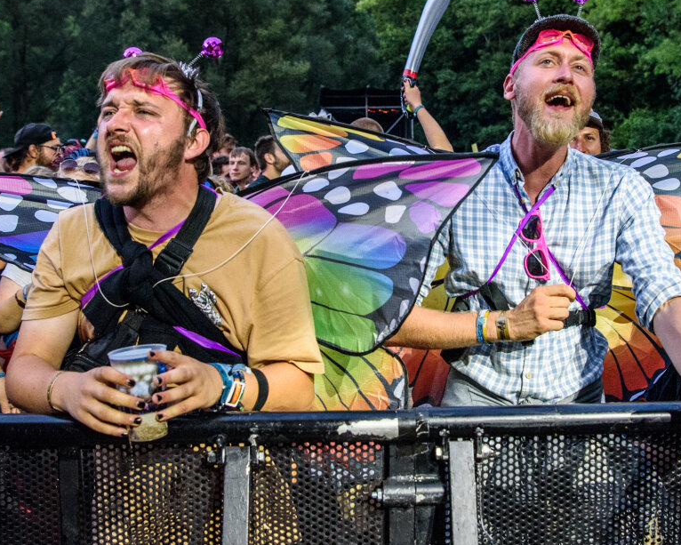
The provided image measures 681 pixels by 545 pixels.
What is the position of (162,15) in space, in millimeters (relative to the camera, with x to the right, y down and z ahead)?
(-7424, -10690, 36030)

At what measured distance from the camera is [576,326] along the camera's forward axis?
2662 millimetres

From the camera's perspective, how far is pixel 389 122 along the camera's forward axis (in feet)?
76.6

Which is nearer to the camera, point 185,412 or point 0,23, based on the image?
point 185,412

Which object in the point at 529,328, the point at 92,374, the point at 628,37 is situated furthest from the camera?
the point at 628,37

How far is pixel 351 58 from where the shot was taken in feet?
134

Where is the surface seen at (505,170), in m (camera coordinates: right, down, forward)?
(0.54, -0.34, 2.86)

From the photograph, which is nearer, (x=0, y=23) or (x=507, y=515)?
(x=507, y=515)

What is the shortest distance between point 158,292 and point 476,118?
39194 millimetres

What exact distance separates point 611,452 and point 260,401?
2.65 feet

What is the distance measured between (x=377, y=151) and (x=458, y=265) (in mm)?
997

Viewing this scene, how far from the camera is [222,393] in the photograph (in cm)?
196

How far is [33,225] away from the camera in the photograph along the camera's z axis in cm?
296

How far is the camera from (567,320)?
264 cm

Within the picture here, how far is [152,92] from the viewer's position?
2.52m

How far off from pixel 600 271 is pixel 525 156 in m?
0.46

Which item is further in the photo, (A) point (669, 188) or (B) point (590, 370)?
(A) point (669, 188)

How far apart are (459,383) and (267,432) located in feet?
3.72

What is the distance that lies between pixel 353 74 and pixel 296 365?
4101 cm

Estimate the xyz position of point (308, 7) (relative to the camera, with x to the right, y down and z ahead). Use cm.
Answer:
(-141, -1147, 3761)

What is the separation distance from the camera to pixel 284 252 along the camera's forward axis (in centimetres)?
232

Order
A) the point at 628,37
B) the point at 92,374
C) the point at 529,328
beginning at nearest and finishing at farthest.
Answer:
the point at 92,374
the point at 529,328
the point at 628,37

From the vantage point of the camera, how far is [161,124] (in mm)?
2516
